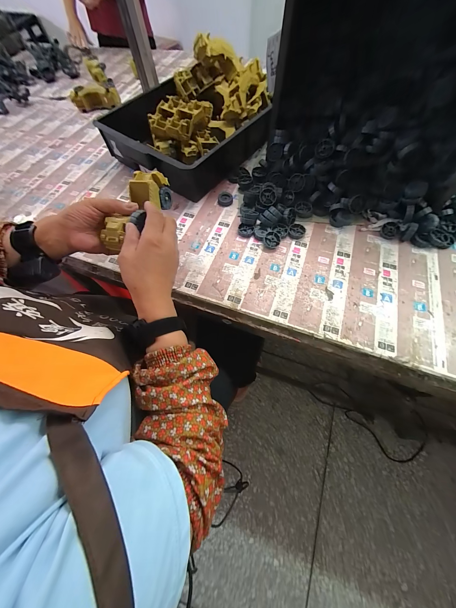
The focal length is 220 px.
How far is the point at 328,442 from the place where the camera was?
913 millimetres

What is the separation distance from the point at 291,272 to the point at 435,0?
1.868 feet

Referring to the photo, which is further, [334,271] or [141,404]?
[334,271]

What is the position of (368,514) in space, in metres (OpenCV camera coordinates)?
(0.513, 0.771, 0.801)

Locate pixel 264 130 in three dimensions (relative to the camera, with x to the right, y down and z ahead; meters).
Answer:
(0.108, -0.515, 0.649)

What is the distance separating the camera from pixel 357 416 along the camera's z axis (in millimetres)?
941

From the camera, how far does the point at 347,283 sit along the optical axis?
45.3cm

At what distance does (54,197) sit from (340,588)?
1.50 meters

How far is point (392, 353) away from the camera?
0.38m

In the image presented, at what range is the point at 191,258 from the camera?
0.49m

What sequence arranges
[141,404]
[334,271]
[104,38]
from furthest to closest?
[104,38], [334,271], [141,404]

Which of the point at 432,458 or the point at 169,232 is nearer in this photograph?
the point at 169,232

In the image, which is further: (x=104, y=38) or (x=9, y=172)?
(x=104, y=38)

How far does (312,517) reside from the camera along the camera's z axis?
2.650ft

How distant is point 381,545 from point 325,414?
16.59 inches

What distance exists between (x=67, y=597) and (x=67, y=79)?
166.7cm

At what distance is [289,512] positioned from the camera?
2.676ft

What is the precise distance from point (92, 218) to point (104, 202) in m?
0.03

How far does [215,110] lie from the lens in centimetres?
72.0

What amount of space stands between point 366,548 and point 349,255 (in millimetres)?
1021

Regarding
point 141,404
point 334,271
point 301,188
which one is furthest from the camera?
point 301,188

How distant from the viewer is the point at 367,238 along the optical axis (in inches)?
20.11

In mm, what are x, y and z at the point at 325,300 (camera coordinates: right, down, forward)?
(195, -6, 436)
